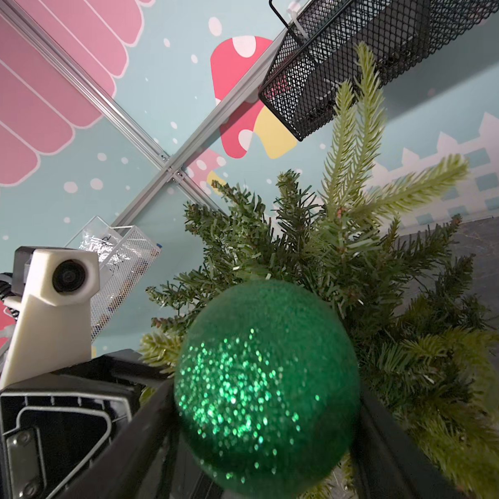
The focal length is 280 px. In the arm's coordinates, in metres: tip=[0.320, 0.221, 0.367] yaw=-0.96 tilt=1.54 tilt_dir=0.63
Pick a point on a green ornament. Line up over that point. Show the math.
Green ornament: pixel (266, 392)
Going straight down, the gripper lands at: (266, 402)
Error right in the image: about 0.016 m
Error up in the image: about -0.014 m (as if seen from straight overhead; perspective puts the point's pixel above the landing spot)
Image right, in the arm's axes = (cos(yaw), sin(yaw)) = (cos(-0.96), sin(-0.96)) = (0.574, -0.819)
Image up, in the arm's axes = (-sin(yaw), cos(yaw)) = (0.819, 0.574)
Move = error right * image right + error up * image up = 0.016 * (0.574, -0.819) + (-0.014) * (0.819, 0.574) = (-0.002, -0.021) m
Goal = tip + move = (0.320, 0.221) + (-0.002, -0.021) = (0.318, 0.200) m
Length of the move = sqrt((-0.002)^2 + (-0.021)^2) = 0.021 m
Lined up already (within 0.02 m)? 0.021 >= 0.02, so no
